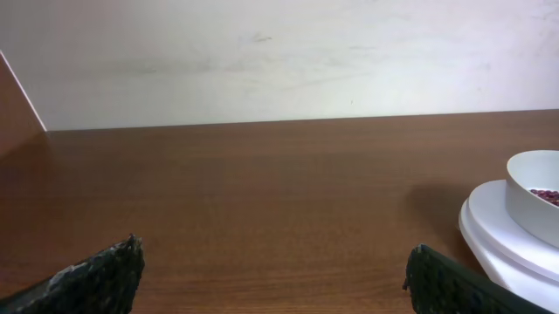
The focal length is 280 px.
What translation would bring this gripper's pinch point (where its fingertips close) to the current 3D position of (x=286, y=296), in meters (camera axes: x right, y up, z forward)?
(0.008, -0.096, 0.170)

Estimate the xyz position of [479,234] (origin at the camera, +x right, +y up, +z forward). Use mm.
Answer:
(198, -76, 278)

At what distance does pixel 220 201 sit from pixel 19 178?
1.213 feet

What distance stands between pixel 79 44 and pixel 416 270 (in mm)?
693

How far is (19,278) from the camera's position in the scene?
0.30m

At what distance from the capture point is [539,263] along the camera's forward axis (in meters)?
0.24

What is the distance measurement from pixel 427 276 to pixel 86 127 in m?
0.75

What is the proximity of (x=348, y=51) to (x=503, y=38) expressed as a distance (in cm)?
29.6

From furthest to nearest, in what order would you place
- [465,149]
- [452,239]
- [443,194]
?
[465,149]
[443,194]
[452,239]

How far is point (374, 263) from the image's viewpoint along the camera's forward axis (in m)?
0.29

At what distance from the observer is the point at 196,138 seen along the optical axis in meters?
0.57

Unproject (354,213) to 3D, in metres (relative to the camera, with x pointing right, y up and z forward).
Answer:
(0.094, -0.070, 0.357)

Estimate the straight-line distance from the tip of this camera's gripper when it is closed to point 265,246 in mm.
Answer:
235

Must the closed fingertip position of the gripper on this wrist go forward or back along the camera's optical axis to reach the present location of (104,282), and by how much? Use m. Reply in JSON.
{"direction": "back", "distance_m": 0.021}

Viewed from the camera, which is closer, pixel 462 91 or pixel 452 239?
pixel 452 239

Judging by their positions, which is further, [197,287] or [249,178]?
[249,178]

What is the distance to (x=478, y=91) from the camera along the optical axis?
587 mm

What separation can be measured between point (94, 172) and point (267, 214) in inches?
12.77

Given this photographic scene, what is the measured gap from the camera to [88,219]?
0.38 m

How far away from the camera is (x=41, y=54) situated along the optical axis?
568 millimetres

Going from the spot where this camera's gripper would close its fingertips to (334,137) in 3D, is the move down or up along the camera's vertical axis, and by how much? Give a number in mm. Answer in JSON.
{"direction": "up", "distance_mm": 73}

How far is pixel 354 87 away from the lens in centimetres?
58.9

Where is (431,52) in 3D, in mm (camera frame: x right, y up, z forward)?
(297, 206, 552)

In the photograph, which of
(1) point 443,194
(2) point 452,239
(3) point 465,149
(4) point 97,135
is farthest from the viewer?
(4) point 97,135

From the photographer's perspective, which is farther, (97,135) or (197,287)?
(97,135)

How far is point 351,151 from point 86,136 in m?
0.56

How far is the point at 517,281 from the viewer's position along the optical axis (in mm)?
238
